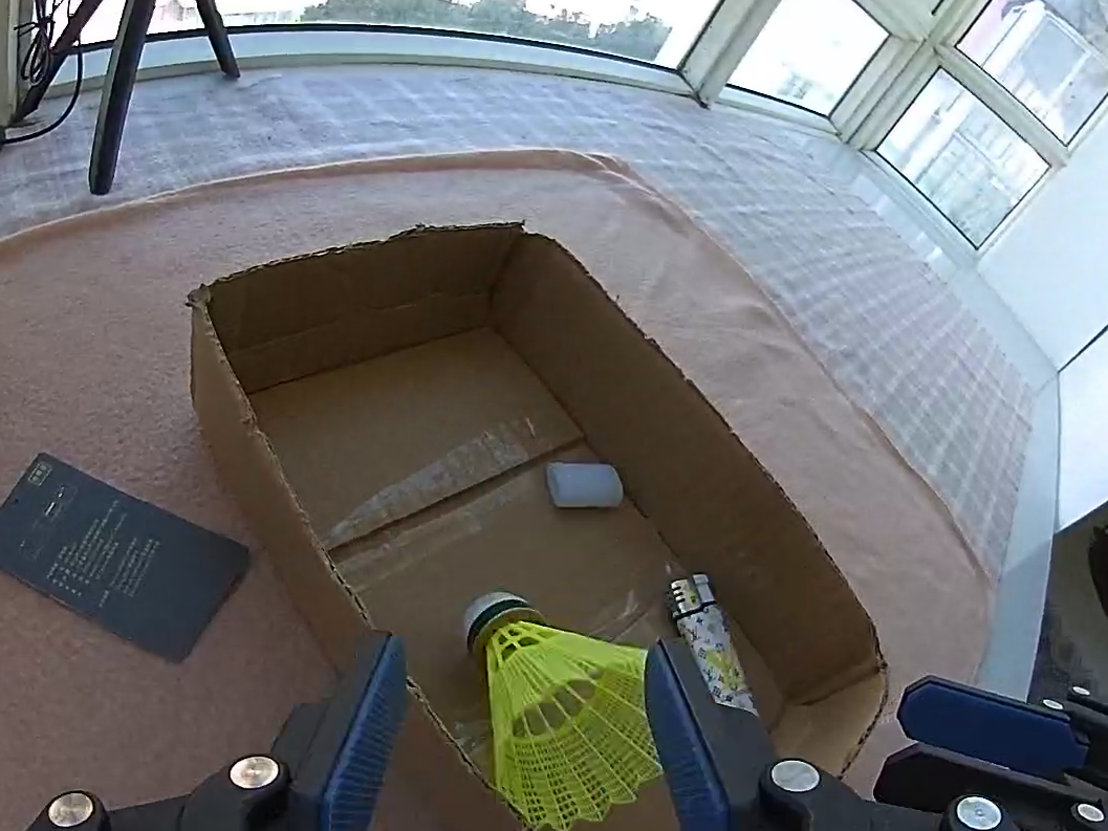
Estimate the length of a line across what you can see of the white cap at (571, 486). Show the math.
Physical span ~ 3.5 cm
Endpoints: (545, 486), (622, 486)
Span in the image = 622 - 545 = 77 px
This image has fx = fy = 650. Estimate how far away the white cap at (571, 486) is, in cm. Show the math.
Depth = focal length * physical span / span in the image = 650 * 3.5 / 77 = 29.5 cm
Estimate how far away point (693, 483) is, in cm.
28.2
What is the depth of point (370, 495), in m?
0.249
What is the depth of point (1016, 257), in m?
1.131
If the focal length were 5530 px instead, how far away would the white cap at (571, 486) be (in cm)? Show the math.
Depth = focal length * physical span / span in the image = 5530 * 3.5 / 77 = 251.4 cm
